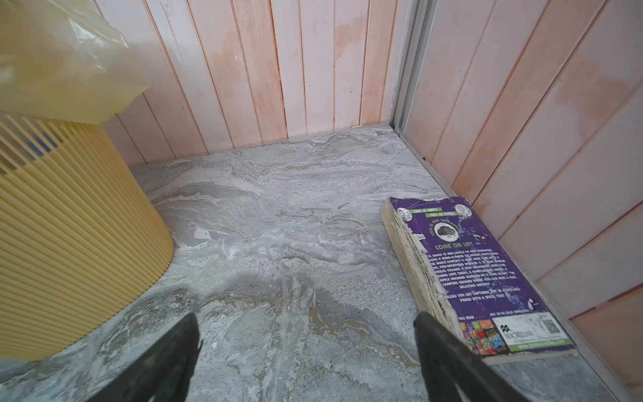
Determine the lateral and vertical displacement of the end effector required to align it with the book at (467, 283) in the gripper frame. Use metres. right by 0.19; down by 0.11
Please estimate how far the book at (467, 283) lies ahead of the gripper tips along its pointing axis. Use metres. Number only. 0.12
